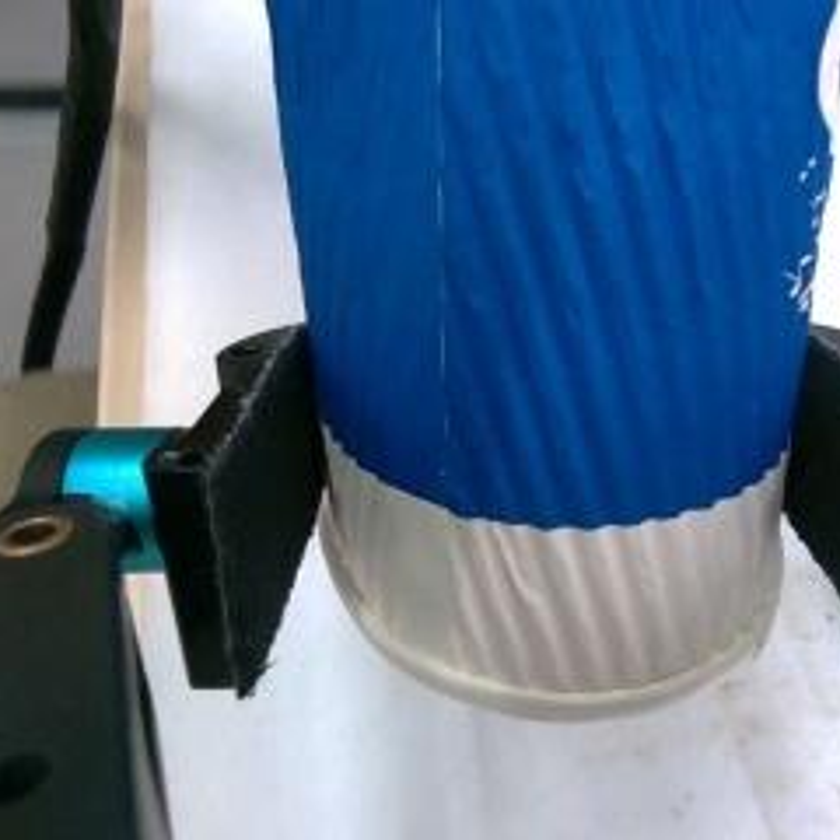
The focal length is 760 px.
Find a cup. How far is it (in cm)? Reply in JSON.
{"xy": [558, 351], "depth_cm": 7.5}
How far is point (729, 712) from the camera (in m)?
0.194
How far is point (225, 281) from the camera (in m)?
0.263
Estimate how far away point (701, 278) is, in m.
0.074
